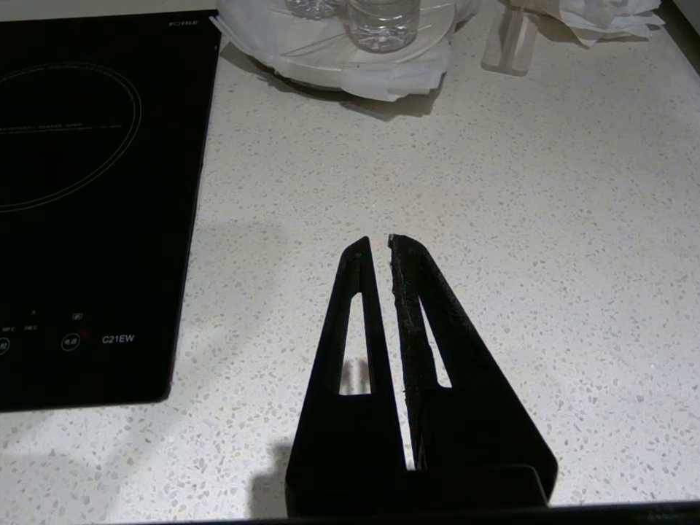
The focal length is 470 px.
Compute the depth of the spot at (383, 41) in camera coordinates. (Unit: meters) 0.428 meters.
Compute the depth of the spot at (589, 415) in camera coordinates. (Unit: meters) 0.287 meters.
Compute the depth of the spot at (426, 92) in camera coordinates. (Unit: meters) 0.412 meters.
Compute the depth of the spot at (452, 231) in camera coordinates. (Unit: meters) 0.364 meters.
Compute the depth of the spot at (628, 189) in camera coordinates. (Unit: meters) 0.384 meters.
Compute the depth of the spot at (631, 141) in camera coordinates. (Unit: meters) 0.413 meters.
